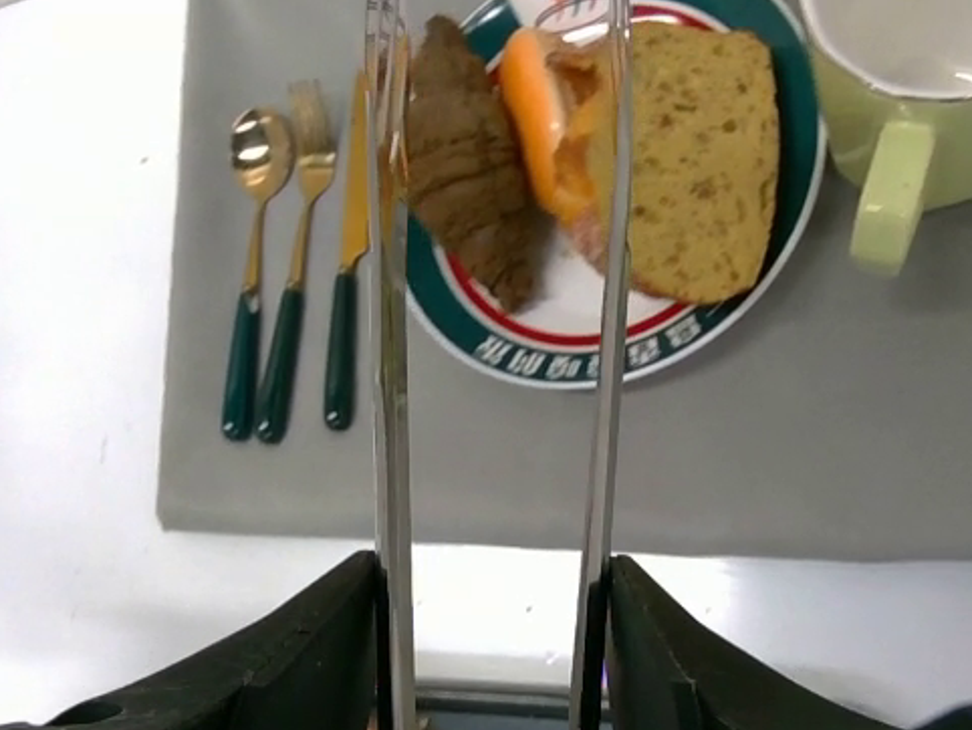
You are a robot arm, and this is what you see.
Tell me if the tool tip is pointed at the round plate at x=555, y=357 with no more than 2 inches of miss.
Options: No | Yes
No
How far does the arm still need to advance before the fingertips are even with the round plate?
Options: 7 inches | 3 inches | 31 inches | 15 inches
7 inches
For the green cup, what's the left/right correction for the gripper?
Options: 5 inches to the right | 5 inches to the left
5 inches to the right
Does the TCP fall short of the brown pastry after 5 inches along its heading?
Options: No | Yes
Yes
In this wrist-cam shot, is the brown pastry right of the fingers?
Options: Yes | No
No
